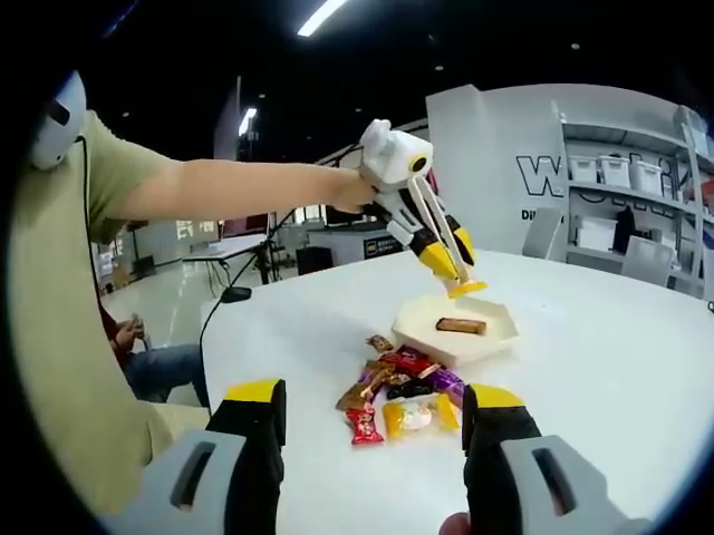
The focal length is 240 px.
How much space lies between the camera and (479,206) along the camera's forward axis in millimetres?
2374

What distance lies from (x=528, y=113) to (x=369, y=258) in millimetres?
2483

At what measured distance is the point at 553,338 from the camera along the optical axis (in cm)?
30.3

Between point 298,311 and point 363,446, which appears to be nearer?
point 363,446

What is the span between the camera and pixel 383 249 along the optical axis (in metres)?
2.501

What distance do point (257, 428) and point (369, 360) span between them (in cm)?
24.9

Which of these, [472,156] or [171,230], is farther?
[171,230]

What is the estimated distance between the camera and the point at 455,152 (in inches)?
92.41

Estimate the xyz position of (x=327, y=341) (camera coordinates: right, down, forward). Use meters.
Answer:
(-0.071, 0.105, 0.379)

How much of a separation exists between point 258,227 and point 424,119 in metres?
3.385

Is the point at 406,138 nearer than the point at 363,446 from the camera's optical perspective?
No

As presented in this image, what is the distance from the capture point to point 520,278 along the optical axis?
624mm

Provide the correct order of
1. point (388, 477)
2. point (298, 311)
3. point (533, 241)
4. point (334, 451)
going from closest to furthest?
point (388, 477)
point (334, 451)
point (298, 311)
point (533, 241)

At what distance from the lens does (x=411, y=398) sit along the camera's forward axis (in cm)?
24.0

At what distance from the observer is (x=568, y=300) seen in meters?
0.430

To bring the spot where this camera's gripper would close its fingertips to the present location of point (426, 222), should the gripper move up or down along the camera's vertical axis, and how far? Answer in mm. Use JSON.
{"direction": "up", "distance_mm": 120}

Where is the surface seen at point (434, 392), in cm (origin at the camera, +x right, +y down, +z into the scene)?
(7.5, 13.4, 24.5)

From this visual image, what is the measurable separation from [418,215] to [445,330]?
0.208 metres

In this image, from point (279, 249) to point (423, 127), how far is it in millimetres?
3238

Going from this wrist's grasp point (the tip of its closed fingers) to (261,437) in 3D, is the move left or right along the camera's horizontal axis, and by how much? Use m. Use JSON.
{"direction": "left", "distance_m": 0.048}

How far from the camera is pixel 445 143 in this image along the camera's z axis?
2.383 m

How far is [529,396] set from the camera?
20.5cm

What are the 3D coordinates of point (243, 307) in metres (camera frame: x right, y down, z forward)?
(-0.327, 0.074, 0.545)

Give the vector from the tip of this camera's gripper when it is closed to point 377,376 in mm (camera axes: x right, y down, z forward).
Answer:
(-2, 61, 137)

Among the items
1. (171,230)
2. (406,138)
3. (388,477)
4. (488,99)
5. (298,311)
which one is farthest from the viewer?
(171,230)

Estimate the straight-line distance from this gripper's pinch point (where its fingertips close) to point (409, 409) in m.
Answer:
0.113

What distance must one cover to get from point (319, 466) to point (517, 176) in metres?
2.772
